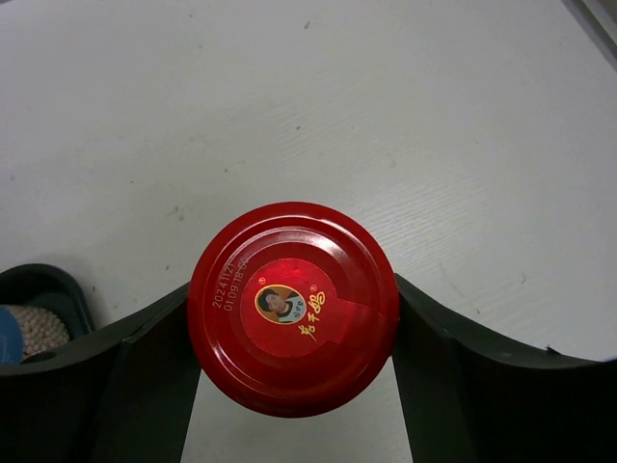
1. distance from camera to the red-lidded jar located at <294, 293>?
0.110 m
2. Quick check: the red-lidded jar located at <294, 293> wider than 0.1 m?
no
